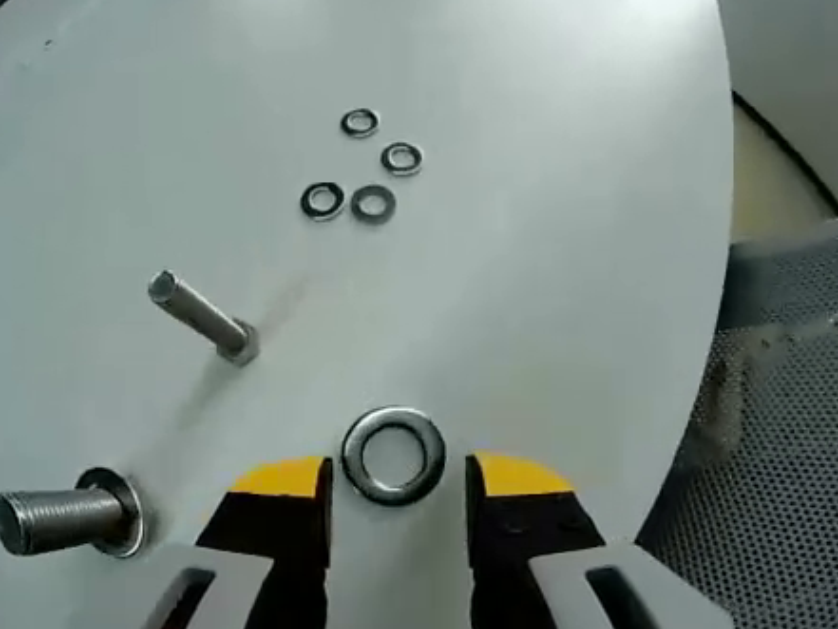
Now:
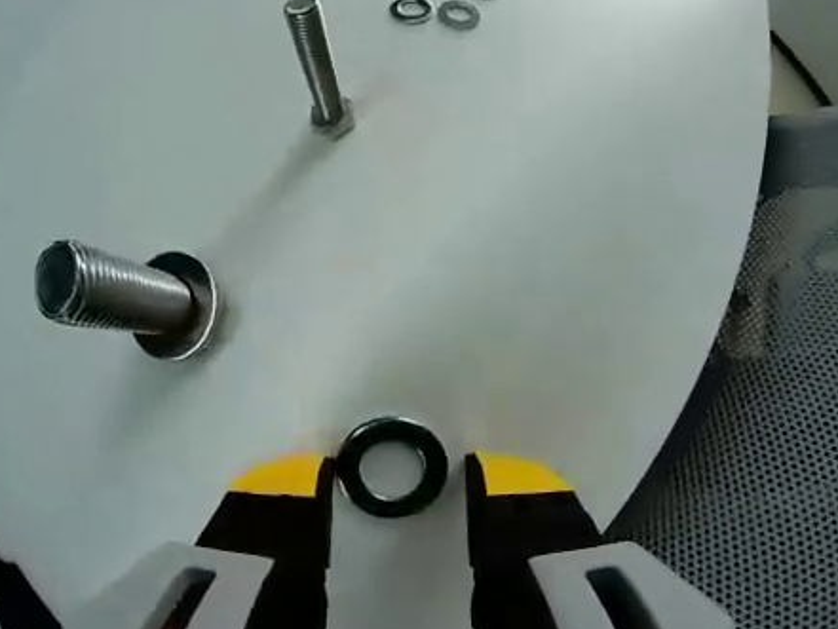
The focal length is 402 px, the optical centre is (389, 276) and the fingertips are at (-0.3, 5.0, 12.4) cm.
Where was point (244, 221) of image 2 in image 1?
[165, 440]
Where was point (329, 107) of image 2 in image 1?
[230, 343]
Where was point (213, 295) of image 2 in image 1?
[140, 511]
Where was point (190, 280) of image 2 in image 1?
[118, 491]
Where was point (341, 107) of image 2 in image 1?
[242, 339]
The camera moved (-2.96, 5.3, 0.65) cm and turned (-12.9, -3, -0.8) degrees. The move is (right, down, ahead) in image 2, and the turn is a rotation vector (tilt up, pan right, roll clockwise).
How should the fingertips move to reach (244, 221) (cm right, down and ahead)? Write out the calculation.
In image 1: (165, 440)
Lens distortion: too large to triangulate
Depth by eye ≈ 14.2 cm
Right of the camera ≈ -5.4 cm
Down from the camera ≈ -2.1 cm
From the fingertips = (right, down, depth) - fingertips = (-5.4, -2.1, 14.2) - (-0.3, 5.0, 12.4) = (-5.1, -7.1, 1.8) cm
Between the fingers? no
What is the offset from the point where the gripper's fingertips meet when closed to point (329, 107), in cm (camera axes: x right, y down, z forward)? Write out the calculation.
In image 1: (230, 343)
Lens distortion: too large to triangulate
Depth by eye ≈ 13.5 cm
Right of the camera ≈ -2.2 cm
Down from the camera ≈ -6.1 cm
From the fingertips = (right, down, depth) - fingertips = (-2.2, -6.1, 13.5) - (-0.3, 5.0, 12.4) = (-1.9, -11.1, 1.1) cm
Between the fingers? no
